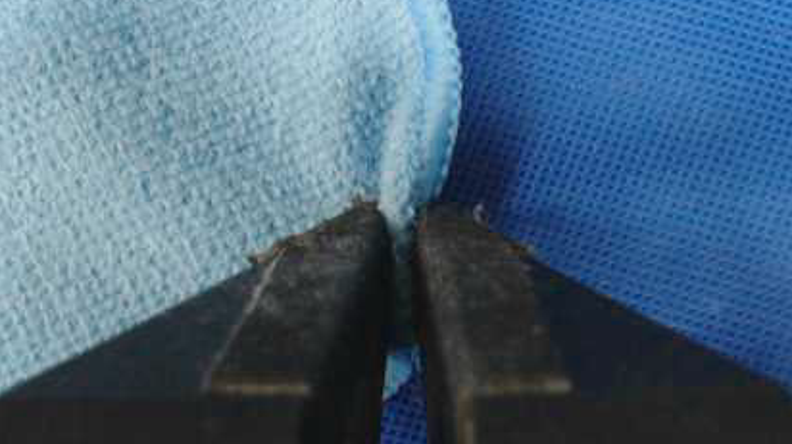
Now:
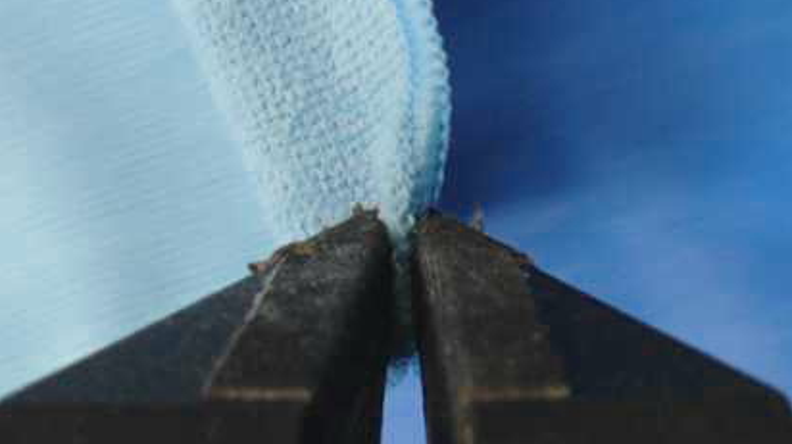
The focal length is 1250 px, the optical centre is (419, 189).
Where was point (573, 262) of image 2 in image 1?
hidden
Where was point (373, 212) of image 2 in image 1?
moved
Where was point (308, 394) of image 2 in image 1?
on the gripper
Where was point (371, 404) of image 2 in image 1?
on the gripper
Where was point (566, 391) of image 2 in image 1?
on the gripper
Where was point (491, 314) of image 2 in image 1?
on the gripper
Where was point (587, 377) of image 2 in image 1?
on the gripper
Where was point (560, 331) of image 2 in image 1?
on the gripper
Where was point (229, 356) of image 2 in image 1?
on the gripper
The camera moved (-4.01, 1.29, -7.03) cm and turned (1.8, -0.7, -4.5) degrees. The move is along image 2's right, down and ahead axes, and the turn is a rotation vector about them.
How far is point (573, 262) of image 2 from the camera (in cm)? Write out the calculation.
In image 1: hidden, so can't triangulate
Depth by eye ≈ 22.2 cm
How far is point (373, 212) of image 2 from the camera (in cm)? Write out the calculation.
In image 1: it moved, so can't triangulate
Depth by eye ≈ 15.2 cm
